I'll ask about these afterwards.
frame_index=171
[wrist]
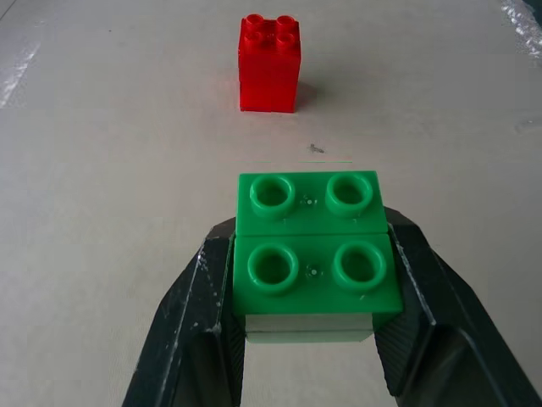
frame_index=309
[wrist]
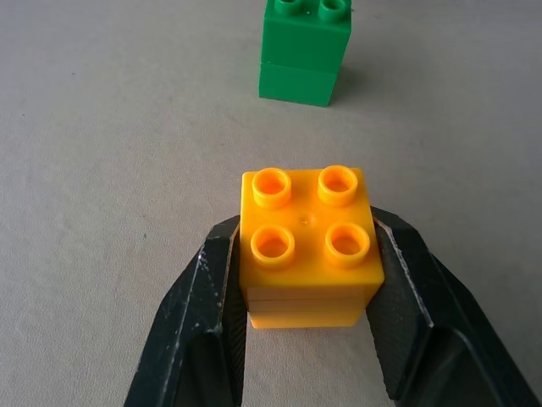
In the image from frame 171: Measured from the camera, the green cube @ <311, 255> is 62 mm away.
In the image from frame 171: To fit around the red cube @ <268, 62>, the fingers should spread 27 mm.
